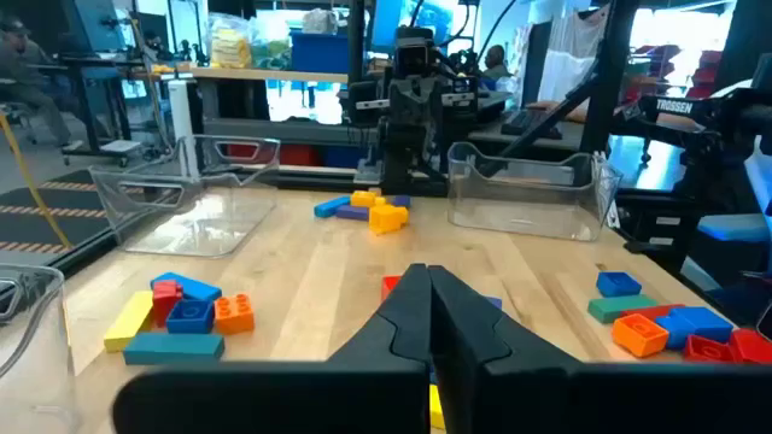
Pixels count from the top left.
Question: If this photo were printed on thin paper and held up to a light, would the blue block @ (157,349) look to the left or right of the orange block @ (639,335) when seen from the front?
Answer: left

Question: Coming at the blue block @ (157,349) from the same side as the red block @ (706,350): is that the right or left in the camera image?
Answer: right

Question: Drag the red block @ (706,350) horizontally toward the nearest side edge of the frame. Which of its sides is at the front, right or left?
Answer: right

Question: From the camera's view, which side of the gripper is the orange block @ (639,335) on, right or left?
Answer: right

